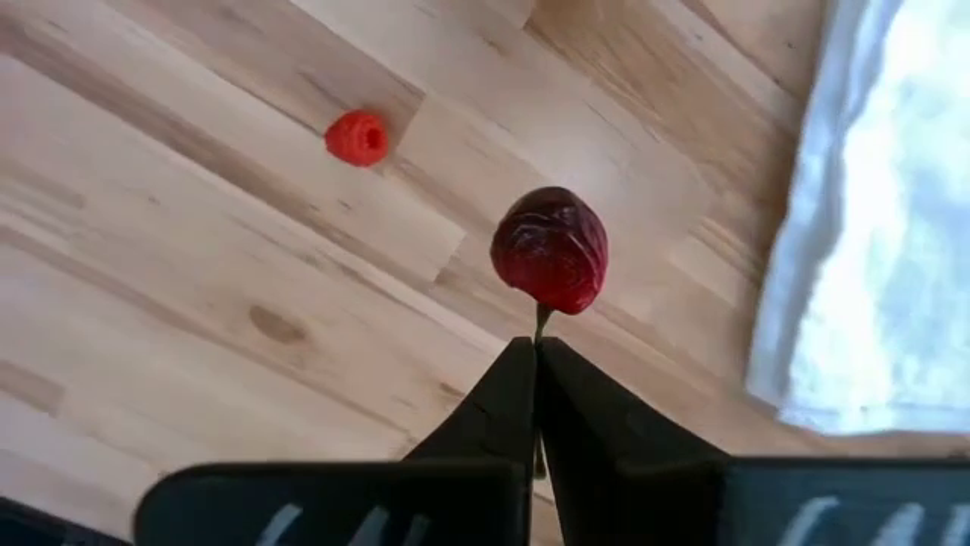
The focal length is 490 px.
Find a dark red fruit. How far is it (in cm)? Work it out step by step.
Pixel: (549, 249)
Endpoints: (505, 282), (601, 224)
Apparent span = sqrt((601 - 505)**2 + (282 - 224)**2) = 112 px
Real span ~ 2.4 cm
Depth = focal length * real span / apparent span = 490 * 2.4 / 112 = 10.5 cm
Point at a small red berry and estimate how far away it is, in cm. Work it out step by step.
Pixel: (359, 137)
Endpoints: (323, 138), (387, 138)
Apparent span = 387 - 323 = 64 px
Real span ~ 2.7 cm
Depth = focal length * real span / apparent span = 490 * 2.7 / 64 = 20.7 cm
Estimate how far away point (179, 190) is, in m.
0.237
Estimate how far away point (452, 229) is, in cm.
24.3
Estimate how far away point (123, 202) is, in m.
0.240
